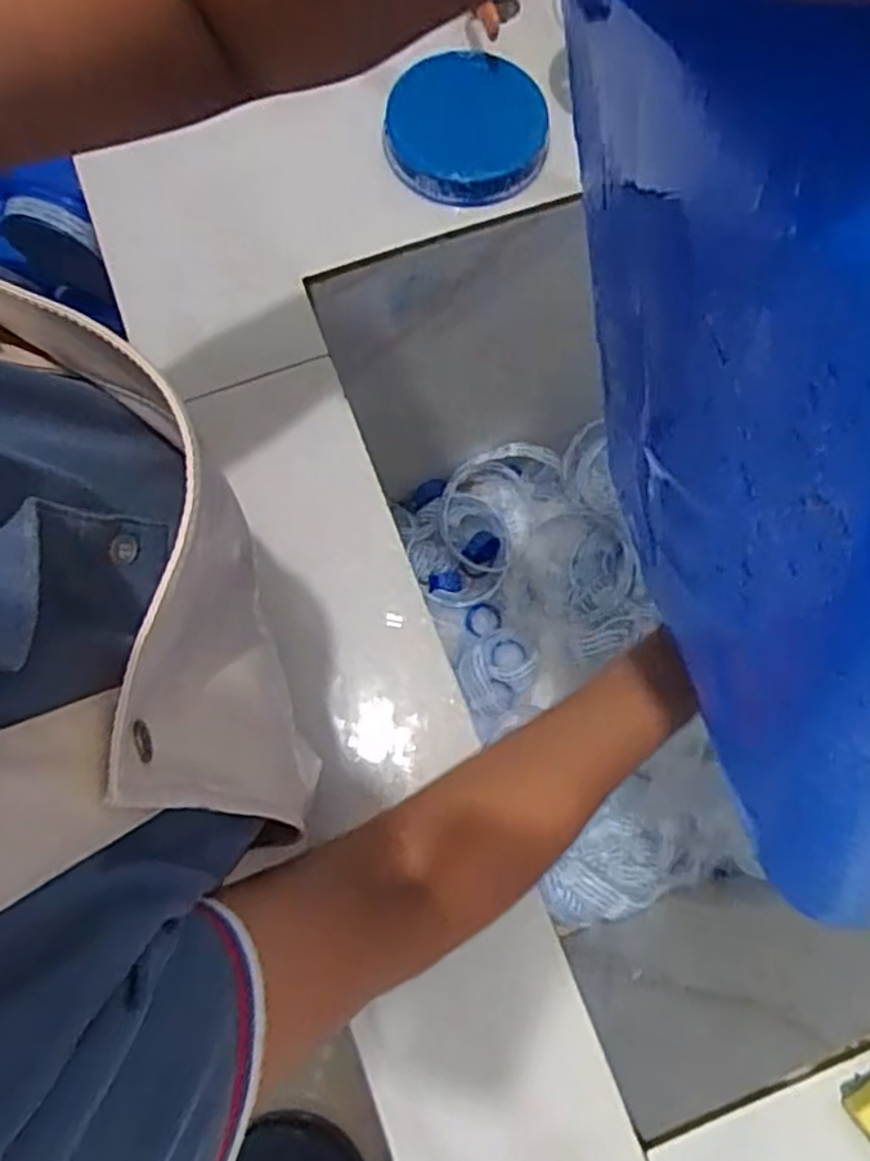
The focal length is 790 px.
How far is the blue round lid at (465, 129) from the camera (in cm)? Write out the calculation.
Endpoints: (383, 129), (548, 129)
Physical span: about 12.5 cm
Span in the image = 548 - 383 = 165 px
Depth = focal length * physical span / span in the image = 790 * 12.5 / 165 = 59.8 cm
